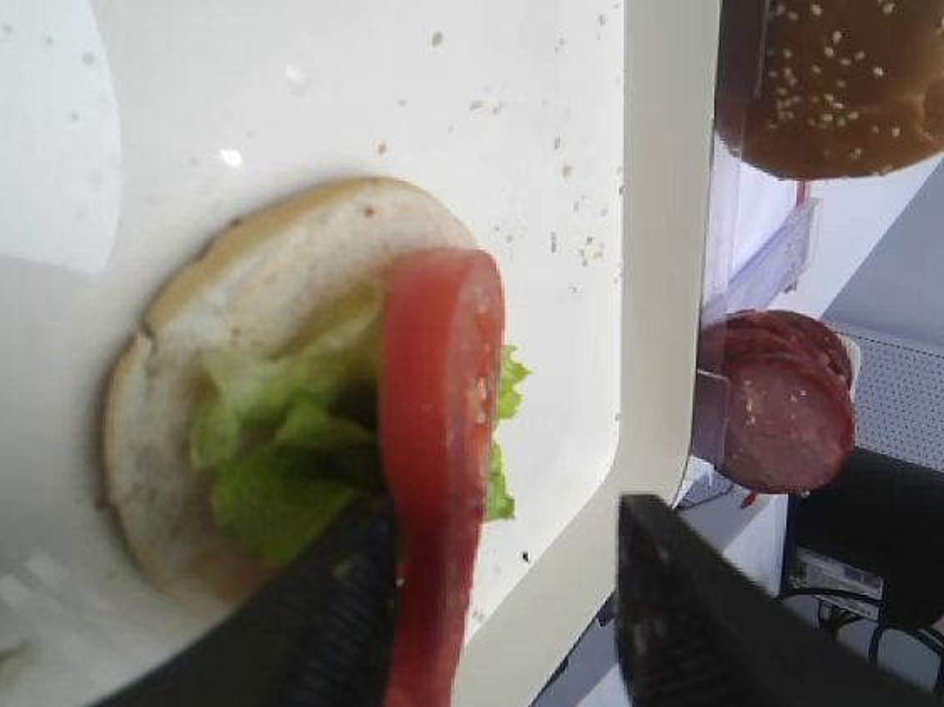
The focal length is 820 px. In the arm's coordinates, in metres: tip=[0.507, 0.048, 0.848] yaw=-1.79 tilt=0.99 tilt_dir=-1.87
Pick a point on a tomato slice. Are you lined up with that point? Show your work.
Tomato slice: pixel (441, 436)
Going straight down, the gripper lands at: (465, 534)
Offset right in the picture ≈ -0.004 m
Offset up in the picture ≈ 0.019 m
Picture right, in the arm's axes = (cos(yaw), sin(yaw)) = (cos(-1.79), sin(-1.79)) = (-0.217, -0.976)
Picture up, in the arm's axes = (-sin(yaw), cos(yaw)) = (0.976, -0.217)
Move = offset right × picture right + offset up × picture up = -0.004 × (-0.217, -0.976) + 0.019 × (0.976, -0.217) = (0.019, 0.000) m
New position = tip + move = (0.507, 0.048) + (0.019, 0.000) = (0.526, 0.048) m
Length of the move = √(0.019² + 0.000²) = 0.019 m
Lined up (within 0.02 m)? 0.019 < 0.02, so yes
